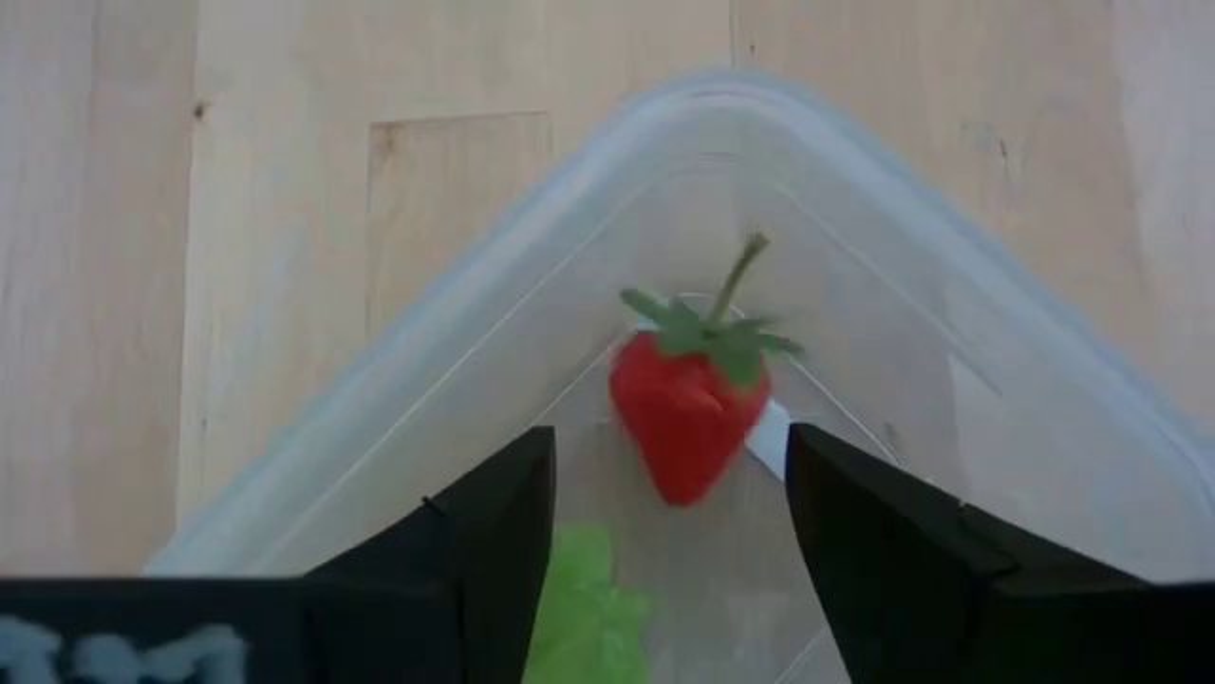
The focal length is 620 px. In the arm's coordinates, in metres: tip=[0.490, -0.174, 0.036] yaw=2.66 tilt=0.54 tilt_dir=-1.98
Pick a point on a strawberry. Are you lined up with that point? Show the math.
Strawberry: at (690, 382)
Spot straight below the gripper: (664, 450)
Offset right in the picture ≈ 0.005 m
Offset up in the picture ≈ 0.014 m
Picture right, in the arm's axes = (cos(yaw), sin(yaw)) = (cos(2.66), sin(2.66)) = (-0.886, 0.463)
Picture up, in the arm's axes = (-sin(yaw), cos(yaw)) = (-0.463, -0.886)
Move = offset right · picture right + offset up · picture up = 0.005 · (-0.886, 0.463) + 0.014 · (-0.463, -0.886) = (-0.011, -0.010) m
Goal = tip + move = (0.490, -0.174) + (-0.011, -0.010) = (0.479, -0.184) m
Length of the move = √((-0.011)² + (-0.010)²) = 0.015 m
Lined up (within 0.02 m)? 0.015 < 0.02, so yes
